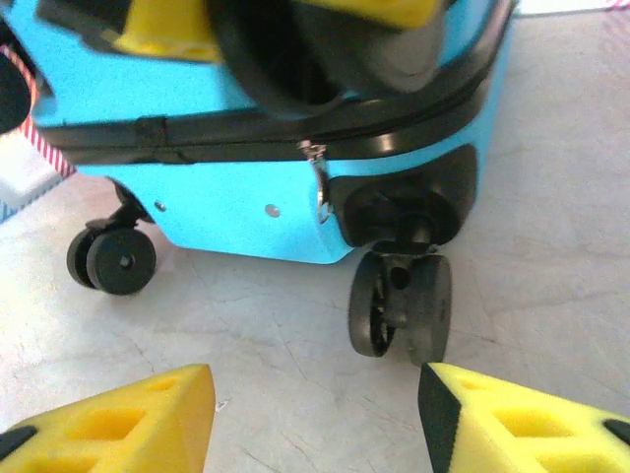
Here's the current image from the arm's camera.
Range to point (529,145)? Give it in mm. 304
Let me check the distance from point (424,94) to point (166,94). Give it in mm. 115
Quick one: depth of point (497,327)? Give it in mm. 210
distance from point (294,221) to point (256,93)? Give it in mm. 115
Ranking point (166,94) and point (548,233) by distance from the camera, which comes out farther? point (548,233)
In terms of distance from the camera, does point (424,94) exceed point (294,221)? True or false? false
